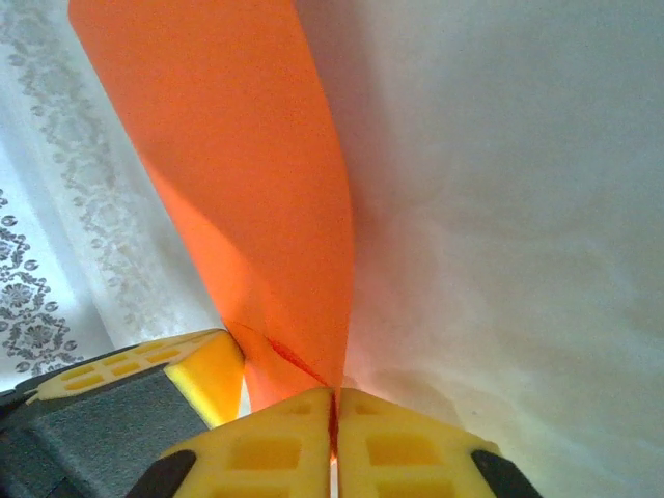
Can you see whether the spot at pixel column 377, row 383 or the spot at pixel column 383, row 485 is farther from the camera? Answer in JSON. -> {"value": "spot at pixel column 377, row 383"}
Say how far the spot at pixel column 232, row 61 is from the spot at pixel column 383, row 485. Give it in millimeters. Answer in JSON. -> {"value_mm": 85}
distance from camera to the spot at pixel column 250, row 213 (millimeters)? Answer in JSON. -> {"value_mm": 106}
Quick one: depth of the spot at pixel column 232, row 61 (millimeters)? Answer in JSON. -> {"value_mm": 87}
what depth is the spot at pixel column 402, row 281 at
Give it in millimeters. Answer in JSON. -> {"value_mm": 79}
I want to know how far the spot at pixel column 247, row 117 is from the camera. Give it in millimeters. Answer in JSON. -> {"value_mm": 92}
